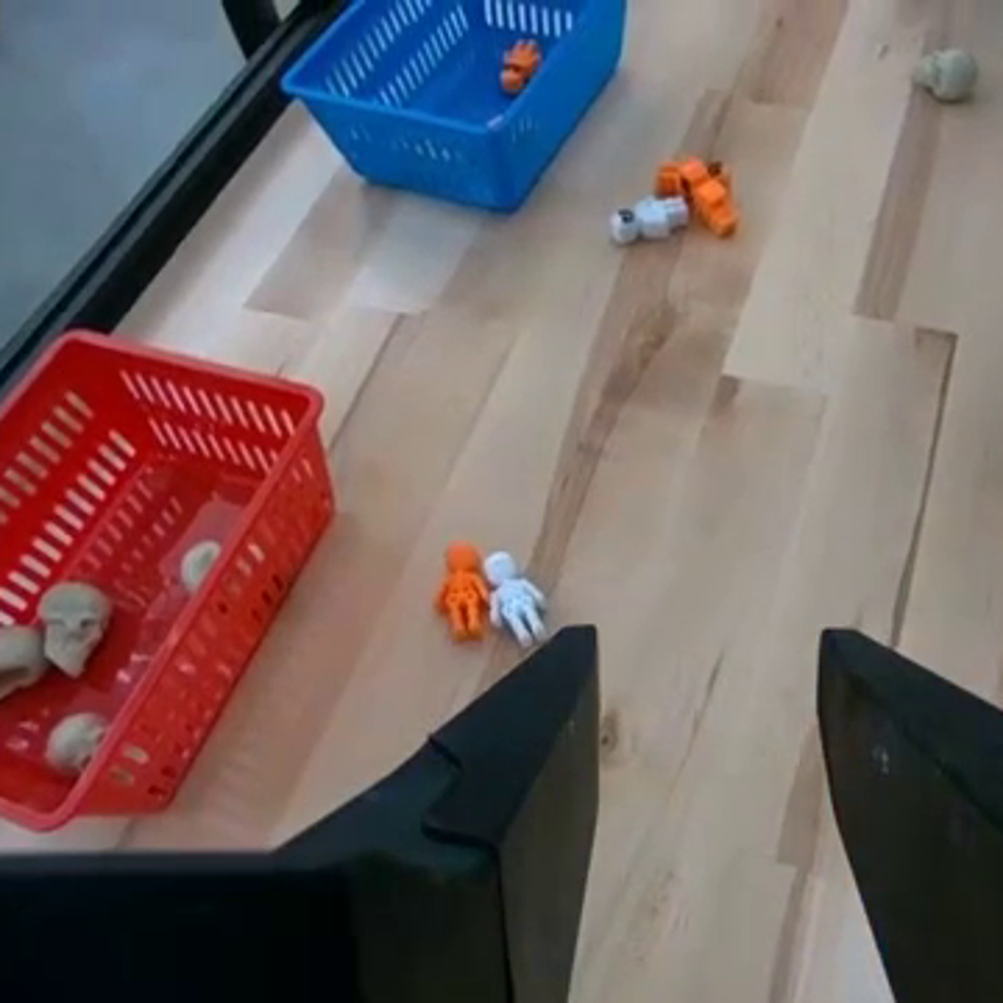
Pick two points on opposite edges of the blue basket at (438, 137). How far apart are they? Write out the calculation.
True span ~ 13.0 cm
Opposite edges: (307, 105), (586, 105)
Span in pixels = 586 - 307 = 279 px
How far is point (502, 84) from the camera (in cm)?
47.1
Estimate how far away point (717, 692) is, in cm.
29.8
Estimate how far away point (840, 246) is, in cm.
39.4
